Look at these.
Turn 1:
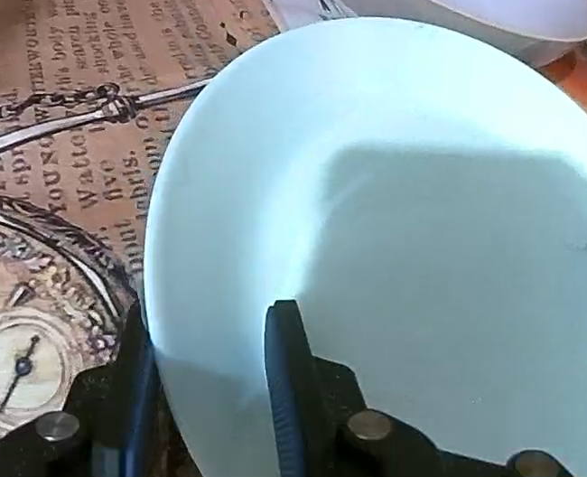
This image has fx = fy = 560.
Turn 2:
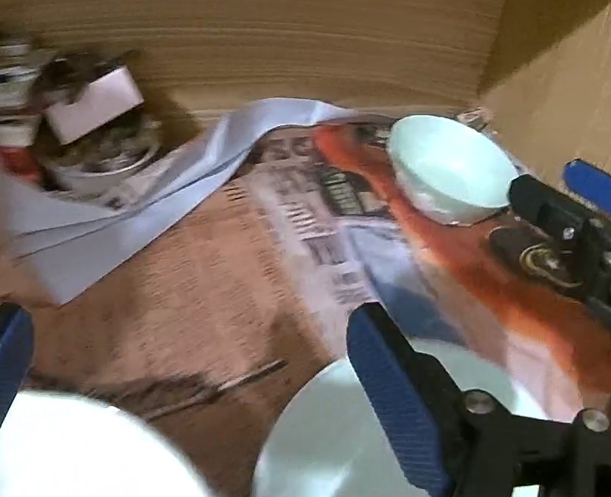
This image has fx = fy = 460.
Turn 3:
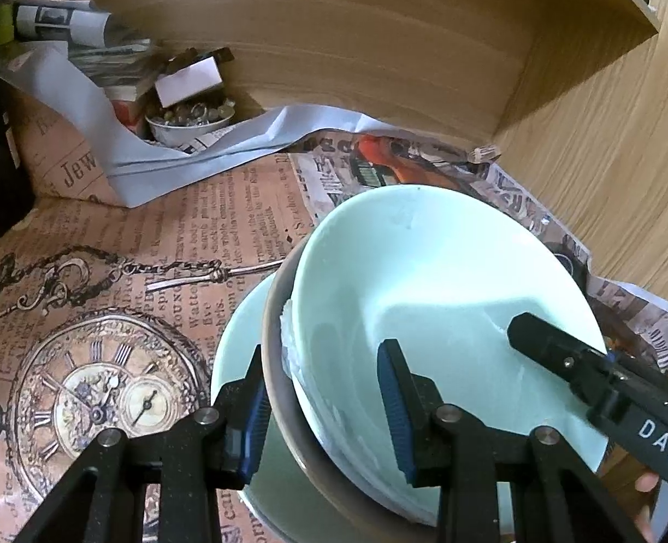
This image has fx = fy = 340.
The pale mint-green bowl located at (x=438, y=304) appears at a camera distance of 164 millimetres.
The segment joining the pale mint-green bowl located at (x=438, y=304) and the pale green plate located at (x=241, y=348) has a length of 98 millimetres.
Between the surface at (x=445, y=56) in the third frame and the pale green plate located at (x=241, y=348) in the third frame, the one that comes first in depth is the pale green plate located at (x=241, y=348) in the third frame.
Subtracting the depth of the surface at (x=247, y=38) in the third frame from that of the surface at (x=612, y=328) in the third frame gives -48 millimetres.
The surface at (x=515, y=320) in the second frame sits 339 millimetres from the camera.
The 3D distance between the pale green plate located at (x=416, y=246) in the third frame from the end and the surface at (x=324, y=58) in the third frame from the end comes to 64 millimetres.
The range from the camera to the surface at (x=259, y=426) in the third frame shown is 81 millimetres.
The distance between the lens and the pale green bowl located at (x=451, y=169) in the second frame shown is 483 millimetres.
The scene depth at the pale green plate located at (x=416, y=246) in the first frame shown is 166 millimetres.
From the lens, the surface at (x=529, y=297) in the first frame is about 169 millimetres away.
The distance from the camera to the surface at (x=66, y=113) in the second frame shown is 302 millimetres.
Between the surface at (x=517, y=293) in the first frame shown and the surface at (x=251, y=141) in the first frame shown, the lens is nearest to the surface at (x=251, y=141) in the first frame shown.
